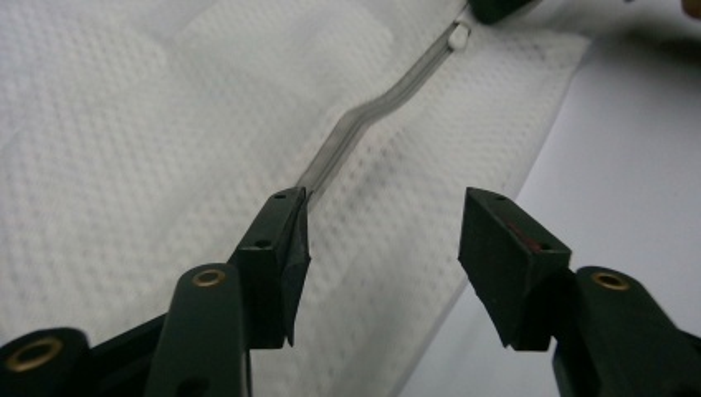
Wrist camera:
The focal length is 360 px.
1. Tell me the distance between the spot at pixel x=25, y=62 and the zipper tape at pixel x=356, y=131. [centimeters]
19.0 cm or so.
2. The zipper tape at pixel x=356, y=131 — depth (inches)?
Close to 7.2 in.
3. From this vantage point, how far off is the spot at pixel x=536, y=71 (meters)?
Roughly 0.211 m.
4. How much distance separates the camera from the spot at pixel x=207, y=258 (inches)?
I'd say 5.9 in.
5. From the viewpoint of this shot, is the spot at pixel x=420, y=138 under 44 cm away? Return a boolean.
true
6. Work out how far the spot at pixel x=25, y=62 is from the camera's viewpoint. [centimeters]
That's 19.9 cm.
